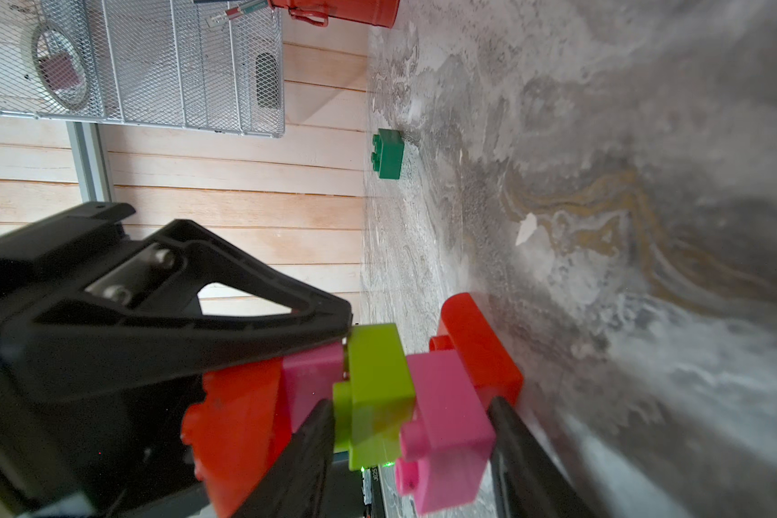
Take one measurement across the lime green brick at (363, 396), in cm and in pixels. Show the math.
Real size ≈ 2.4 cm
Edge pixels: (333, 398), (414, 395)
Size in the image = sqrt((414 - 333)^2 + (398 - 395)^2) = 81 px
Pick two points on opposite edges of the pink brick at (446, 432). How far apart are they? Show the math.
Real size ≈ 2.6 cm
Edge pixels: (401, 428), (494, 438)
Size in the image = sqrt((494 - 401)^2 + (438 - 428)^2) = 94 px
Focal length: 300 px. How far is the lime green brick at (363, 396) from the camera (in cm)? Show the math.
Distance from the camera = focal length * real size / size in the image = 300 * 2.4 / 81 = 8.9 cm
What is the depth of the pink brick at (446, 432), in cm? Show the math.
Distance from the camera = focal length * real size / size in the image = 300 * 2.6 / 94 = 8.3 cm
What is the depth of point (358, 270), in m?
0.670
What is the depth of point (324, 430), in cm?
8.3
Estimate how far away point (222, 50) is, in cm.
40.2
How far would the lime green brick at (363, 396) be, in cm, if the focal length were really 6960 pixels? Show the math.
Distance from the camera = focal length * real size / size in the image = 6960 * 2.4 / 81 = 206.2 cm
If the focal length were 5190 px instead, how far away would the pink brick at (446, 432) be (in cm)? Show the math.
Distance from the camera = focal length * real size / size in the image = 5190 * 2.6 / 94 = 143.6 cm
